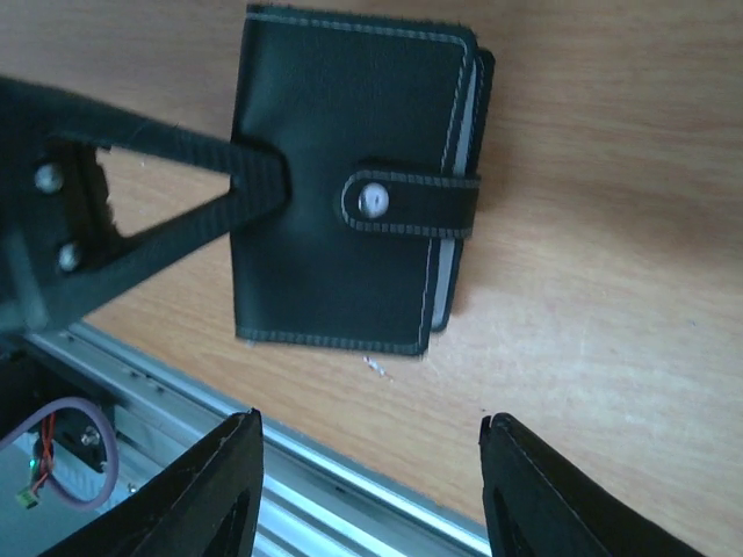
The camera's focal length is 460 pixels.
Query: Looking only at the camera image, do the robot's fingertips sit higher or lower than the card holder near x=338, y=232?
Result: lower
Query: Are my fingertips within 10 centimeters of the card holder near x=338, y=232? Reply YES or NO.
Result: YES
